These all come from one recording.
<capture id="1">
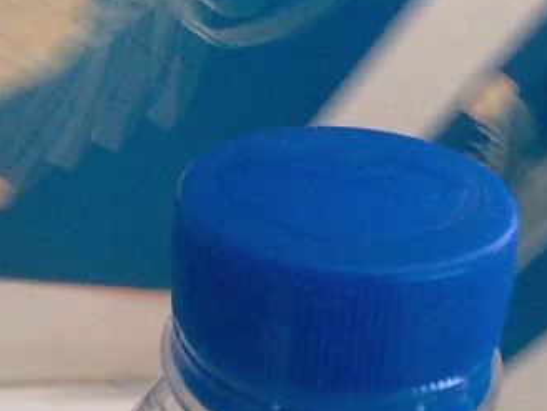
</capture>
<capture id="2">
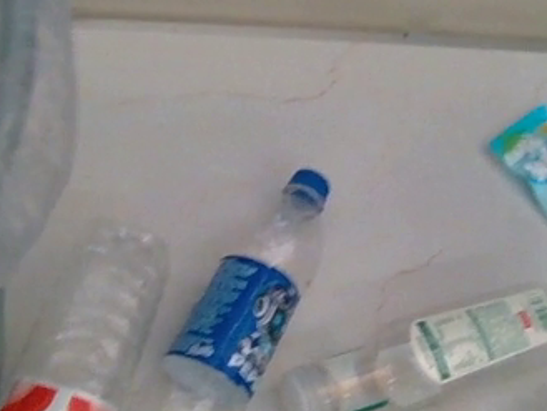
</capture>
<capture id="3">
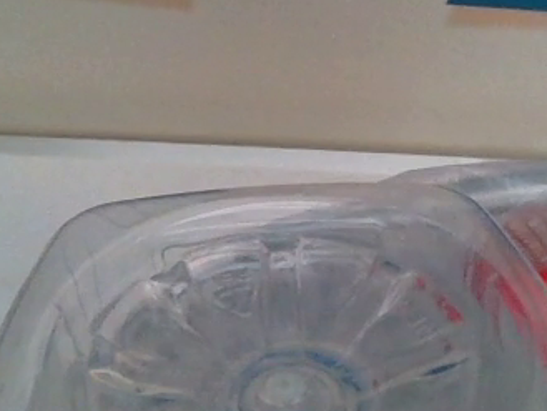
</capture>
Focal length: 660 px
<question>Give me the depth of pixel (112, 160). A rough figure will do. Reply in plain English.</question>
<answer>Roughly 0.43 metres from the viewpoint.</answer>
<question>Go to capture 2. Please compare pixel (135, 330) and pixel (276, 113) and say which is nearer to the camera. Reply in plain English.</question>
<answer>Looks like pixel (135, 330).</answer>
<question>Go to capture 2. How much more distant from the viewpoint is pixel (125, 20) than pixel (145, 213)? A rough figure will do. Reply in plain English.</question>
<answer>Approximately 0.10 metres.</answer>
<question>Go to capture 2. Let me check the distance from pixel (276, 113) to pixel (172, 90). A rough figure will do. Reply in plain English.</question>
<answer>I get 0.09 metres.</answer>
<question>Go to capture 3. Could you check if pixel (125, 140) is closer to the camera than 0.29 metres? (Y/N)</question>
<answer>N</answer>
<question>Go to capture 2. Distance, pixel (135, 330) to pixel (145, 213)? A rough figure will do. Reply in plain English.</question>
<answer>That's roughly 0.11 metres.</answer>
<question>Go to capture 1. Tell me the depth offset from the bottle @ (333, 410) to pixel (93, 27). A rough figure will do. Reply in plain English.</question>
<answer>That's about 0.33 metres.</answer>
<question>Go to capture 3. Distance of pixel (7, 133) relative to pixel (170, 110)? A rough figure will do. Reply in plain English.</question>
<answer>About 0.11 metres, straight-line.</answer>
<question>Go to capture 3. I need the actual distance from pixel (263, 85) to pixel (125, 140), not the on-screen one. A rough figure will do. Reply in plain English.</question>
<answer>It comes to 0.11 metres.</answer>
